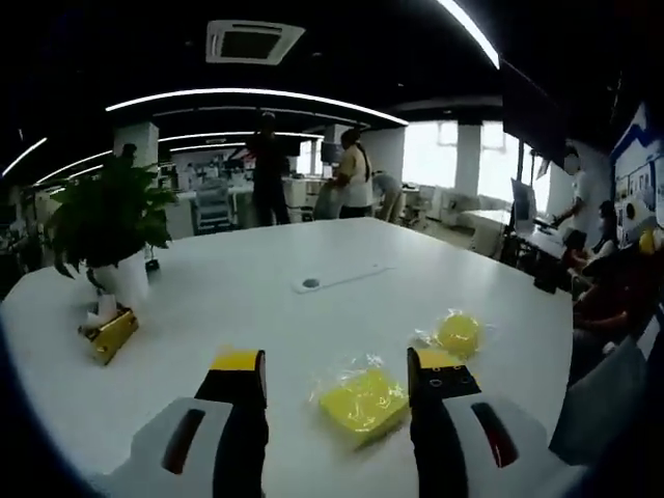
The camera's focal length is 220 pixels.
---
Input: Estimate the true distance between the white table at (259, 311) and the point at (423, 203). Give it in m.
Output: 4.76 metres
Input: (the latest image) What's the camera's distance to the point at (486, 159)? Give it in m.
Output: 3.68 metres
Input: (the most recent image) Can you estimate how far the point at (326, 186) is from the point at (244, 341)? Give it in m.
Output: 2.21 metres
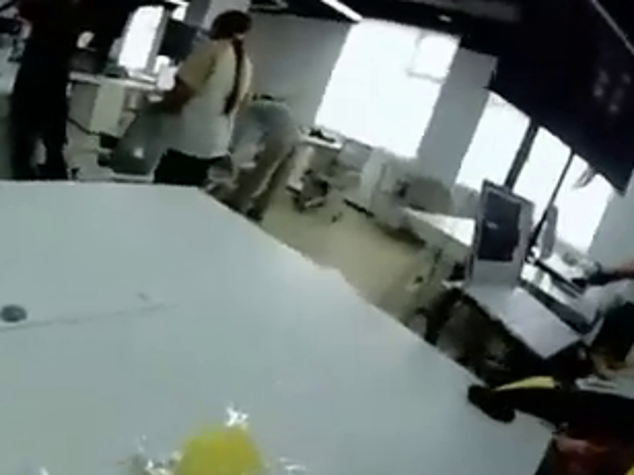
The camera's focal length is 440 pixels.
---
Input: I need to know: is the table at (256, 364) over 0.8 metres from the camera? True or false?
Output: False
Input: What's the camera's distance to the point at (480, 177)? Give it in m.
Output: 4.69 metres
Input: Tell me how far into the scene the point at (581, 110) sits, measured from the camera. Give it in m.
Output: 0.83 metres
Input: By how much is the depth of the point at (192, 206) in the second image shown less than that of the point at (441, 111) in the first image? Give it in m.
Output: 2.70 metres
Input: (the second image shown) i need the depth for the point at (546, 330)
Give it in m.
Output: 0.91 metres
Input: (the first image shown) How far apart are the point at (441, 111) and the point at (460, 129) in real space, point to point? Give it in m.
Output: 0.61 metres
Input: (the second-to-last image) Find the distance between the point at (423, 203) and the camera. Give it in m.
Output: 4.53 metres
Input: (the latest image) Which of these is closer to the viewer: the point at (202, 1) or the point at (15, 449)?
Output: The point at (15, 449)
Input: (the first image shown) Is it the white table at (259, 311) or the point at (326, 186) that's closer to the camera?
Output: The white table at (259, 311)
